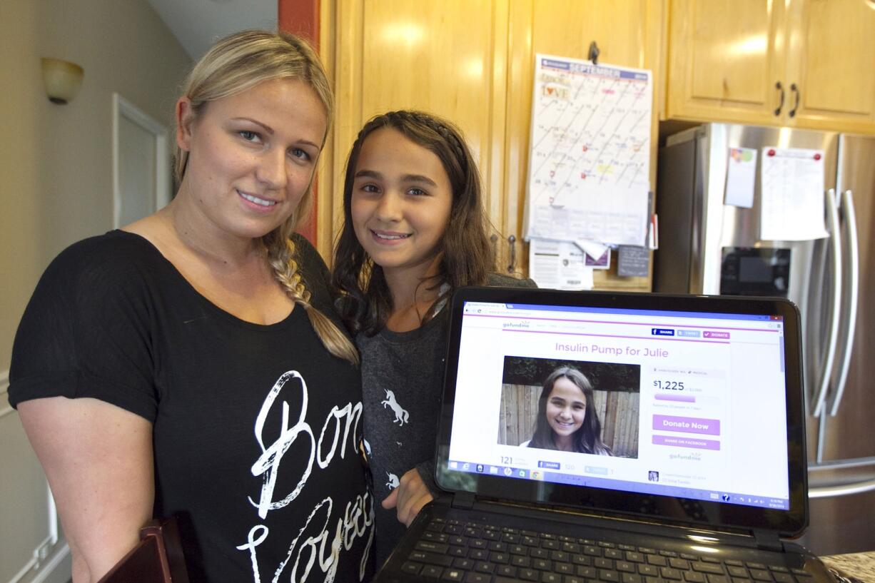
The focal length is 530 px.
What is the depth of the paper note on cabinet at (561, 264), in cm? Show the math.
Opposite edges: (528, 269), (593, 269)
Real size ≈ 21.7 cm
Size in the image = 593 - 528 = 65 px
Depth = focal length * real size / size in the image = 530 * 21.7 / 65 = 176.9 cm
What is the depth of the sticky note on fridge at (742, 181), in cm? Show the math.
Opposite edges: (743, 147), (738, 207)
Real size ≈ 19.7 cm
Size in the image = sqrt((743 - 738)^2 + (207 - 147)^2) = 60 px
Depth = focal length * real size / size in the image = 530 * 19.7 / 60 = 174.0 cm
